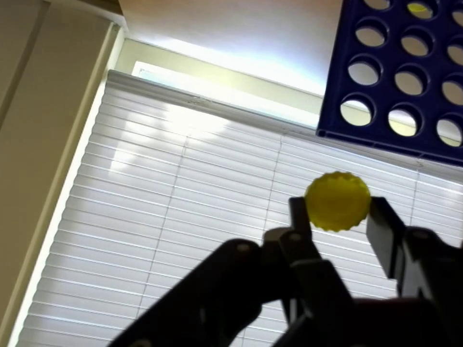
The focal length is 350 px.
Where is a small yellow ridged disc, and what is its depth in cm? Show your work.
Position in the image: (336, 192)
Opposite edges: (332, 173), (344, 229)
Apparent size = sqrt((344 - 332)**2 + (229 - 173)**2) = 57 px
Real size ~ 2.7 cm
Distance from the camera = focal length * real size / apparent size = 350 * 2.7 / 57 = 16.6 cm
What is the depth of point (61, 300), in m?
0.62
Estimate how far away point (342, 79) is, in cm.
26.0
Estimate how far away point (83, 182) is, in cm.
66.3
